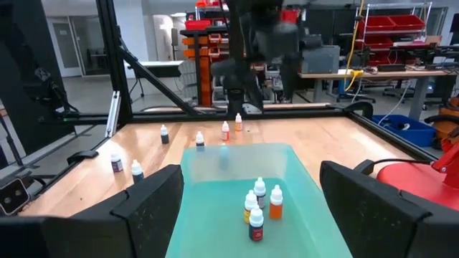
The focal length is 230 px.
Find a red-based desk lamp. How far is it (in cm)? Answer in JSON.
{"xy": [429, 180], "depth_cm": 35.3}
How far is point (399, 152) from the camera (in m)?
0.501
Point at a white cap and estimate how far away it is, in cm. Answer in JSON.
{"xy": [276, 192], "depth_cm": 32.1}
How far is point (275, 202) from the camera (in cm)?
32.2
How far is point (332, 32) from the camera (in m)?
3.487
